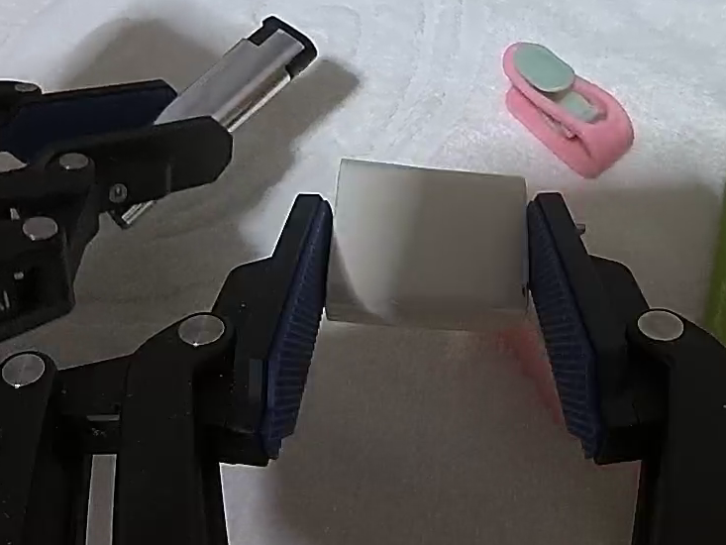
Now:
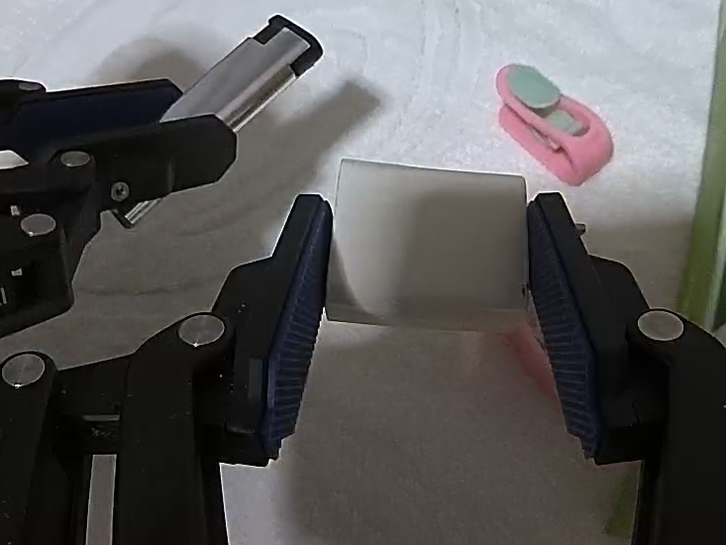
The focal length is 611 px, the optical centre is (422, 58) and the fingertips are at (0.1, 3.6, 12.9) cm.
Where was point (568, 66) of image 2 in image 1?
[580, 43]
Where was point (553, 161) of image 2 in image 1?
[566, 150]
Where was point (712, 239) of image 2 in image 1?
out of view
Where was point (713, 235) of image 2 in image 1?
out of view
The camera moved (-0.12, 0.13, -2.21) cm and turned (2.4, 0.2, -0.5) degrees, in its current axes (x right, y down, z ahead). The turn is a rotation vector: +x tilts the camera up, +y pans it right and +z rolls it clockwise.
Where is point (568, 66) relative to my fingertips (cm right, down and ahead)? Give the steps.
In image 1: (580, 43)
Lens distortion: too large to triangulate
Estimated depth ~ 25.0 cm
Right of the camera = (x - centre x) * depth / focal length = (568 - 422) * 25.0 / 611 = 6.0 cm
Down from the camera = (y - centre y) * depth / focal length = (66 - 58) * 25.0 / 611 = 0.3 cm
Offset = (right, down, depth) - fingertips = (6.0, 0.3, 25.0) - (0.1, 3.6, 12.9) = (5.9, -3.3, 12.1) cm
Between the fingers? no
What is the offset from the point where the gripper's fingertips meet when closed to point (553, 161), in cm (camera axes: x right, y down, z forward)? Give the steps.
In image 1: (566, 150)
Lens distortion: small
Without the rotation = (566, 150) rotated by (-2.4, -0.2, 0.5) degrees = (564, 178)
Parallax in y = 178 - 161 = 17 px
Pixels from centre = 178 - 58 = 120 px
Depth = (focal length * move down - pixels from centre * move ahead) / parallax = (611 * 0.13 - 120 * (-2.21)) / 17 = (79.43 - (-265.2)) / 17 = 344.63 / 17 = 20.3 cm
Right of the camera = (x - centre x) * depth / focal length = (553 - 422) * 20.3 / 611 = 4.4 cm
Down from the camera = (y - centre y) * depth / focal length = (161 - 58) * 20.3 / 611 = 3.4 cm
Offset = (right, down, depth) - fingertips = (4.4, 3.4, 20.3) - (0.1, 3.6, 12.9) = (4.3, -0.2, 7.4) cm
Between the fingers? no
